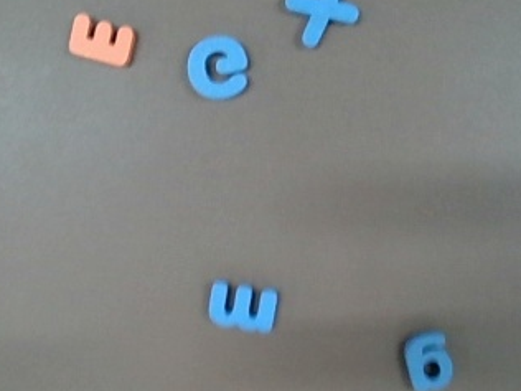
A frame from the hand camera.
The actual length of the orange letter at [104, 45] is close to 0.03 metres.
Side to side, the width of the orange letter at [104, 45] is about 0.02 metres.
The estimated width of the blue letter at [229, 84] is 0.03 metres.
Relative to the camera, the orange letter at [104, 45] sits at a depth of 0.33 metres.
